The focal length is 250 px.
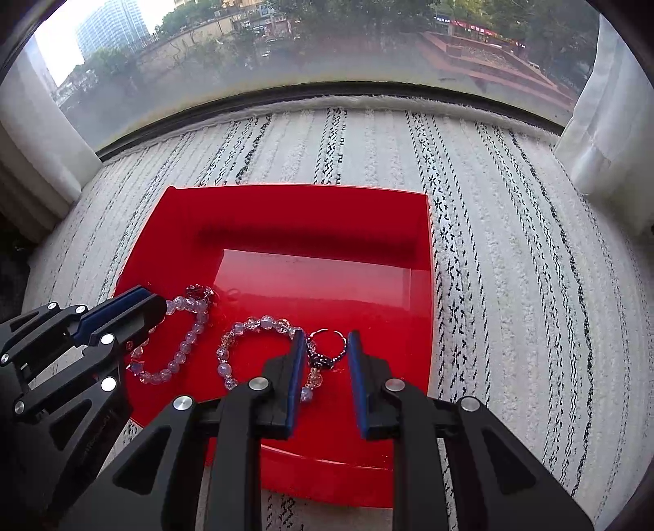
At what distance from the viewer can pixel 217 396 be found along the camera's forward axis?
0.153 m

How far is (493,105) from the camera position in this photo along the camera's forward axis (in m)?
0.255

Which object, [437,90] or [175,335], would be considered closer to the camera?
[175,335]

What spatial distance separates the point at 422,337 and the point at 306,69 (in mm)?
375

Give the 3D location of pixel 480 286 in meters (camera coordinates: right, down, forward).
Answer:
(0.121, 0.012, 0.170)

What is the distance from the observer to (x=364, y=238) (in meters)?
0.189

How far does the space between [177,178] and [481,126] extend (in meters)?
0.427

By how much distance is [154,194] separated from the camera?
270 mm

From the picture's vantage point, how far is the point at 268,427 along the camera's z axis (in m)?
0.065

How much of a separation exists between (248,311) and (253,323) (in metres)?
0.015

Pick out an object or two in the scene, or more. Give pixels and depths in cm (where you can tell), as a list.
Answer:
- tray (286,212): 18.3 cm
- thin ring (327,346)

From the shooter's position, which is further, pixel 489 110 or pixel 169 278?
pixel 489 110

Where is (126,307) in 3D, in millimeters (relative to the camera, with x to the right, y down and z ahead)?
(-116, 21, 112)

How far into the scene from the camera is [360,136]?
0.865 feet

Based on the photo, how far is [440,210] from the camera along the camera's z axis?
0.205 meters

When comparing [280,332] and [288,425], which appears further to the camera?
[280,332]

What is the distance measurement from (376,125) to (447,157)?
99mm

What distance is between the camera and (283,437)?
2.58 inches
